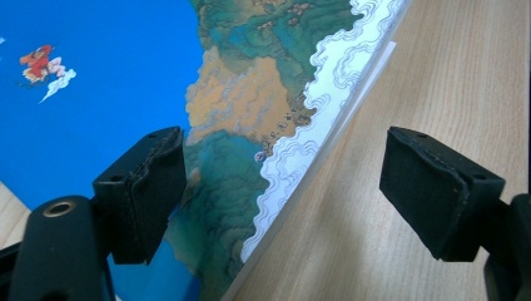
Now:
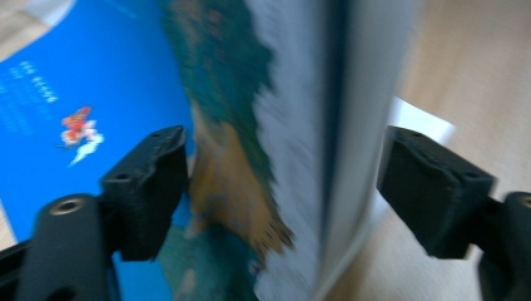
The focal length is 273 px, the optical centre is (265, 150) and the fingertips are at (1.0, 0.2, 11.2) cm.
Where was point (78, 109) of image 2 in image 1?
[37, 48]
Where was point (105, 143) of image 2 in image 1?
[79, 78]
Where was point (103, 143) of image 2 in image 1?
[75, 78]
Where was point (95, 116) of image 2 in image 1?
[60, 52]
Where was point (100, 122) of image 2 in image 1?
[68, 58]
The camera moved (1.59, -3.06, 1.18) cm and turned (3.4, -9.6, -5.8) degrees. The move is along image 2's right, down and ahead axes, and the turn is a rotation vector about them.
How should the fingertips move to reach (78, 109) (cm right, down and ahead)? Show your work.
Match in image 1: (37, 48)
Lens distortion: small
Without the rotation = (37, 48) rotated by (-3.4, 9.6, 5.8) degrees = (118, 59)
Disparity in y = 59 - 109 = -50 px
Pixels from centre = 59 - 150 = -91 px
Depth = (focal length * move down - pixels from centre * move ahead) / disparity = (273 * (-3.06) - (-91) * 1.18) / (-50) = (-835.38 - (-107.38)) / (-50) = -728 / (-50) = 14.6 cm
Right of the camera = (x - centre x) * depth / focal length = (78 - 265) * 14.6 / 273 = -10.0 cm
Down from the camera = (y - centre y) * depth / focal length = (109 - 150) * 14.6 / 273 = -2.2 cm
Offset = (right, down, depth) - fingertips = (-10.0, -2.2, 14.6) - (1.0, 0.2, 11.2) = (-11.0, -2.4, 3.4) cm
Would closing now pinch that exact spot? no
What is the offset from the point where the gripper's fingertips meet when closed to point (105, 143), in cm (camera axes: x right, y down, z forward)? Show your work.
Match in image 1: (79, 78)
Lens distortion: small
Without the rotation = (79, 78) rotated by (-3.4, 9.6, 5.8) degrees = (148, 86)
Disparity in y = 86 - 143 = -57 px
Pixels from centre = 86 - 150 = -64 px
Depth = (focal length * move down - pixels from centre * move ahead) / disparity = (273 * (-3.06) - (-64) * 1.18) / (-57) = (-835.38 - (-75.52)) / (-57) = -759.86 / (-57) = 13.3 cm
Right of the camera = (x - centre x) * depth / focal length = (105 - 265) * 13.3 / 273 = -7.8 cm
Down from the camera = (y - centre y) * depth / focal length = (143 - 150) * 13.3 / 273 = -0.3 cm
Offset = (right, down, depth) - fingertips = (-7.8, -0.3, 13.3) - (1.0, 0.2, 11.2) = (-8.8, -0.5, 2.1) cm
Would closing now pinch that exact spot? no
